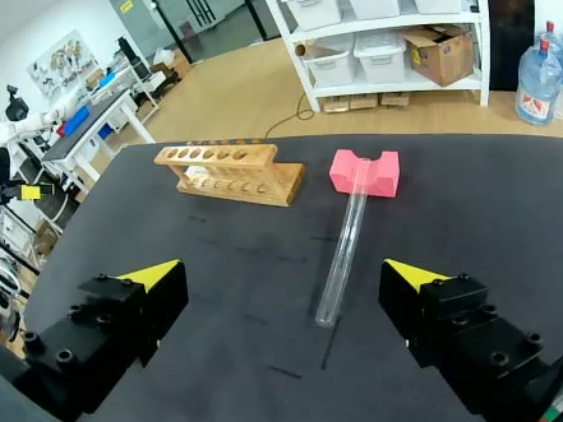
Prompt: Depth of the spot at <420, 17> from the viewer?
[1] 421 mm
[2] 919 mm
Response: 2

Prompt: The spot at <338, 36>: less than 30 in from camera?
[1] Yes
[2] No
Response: 2

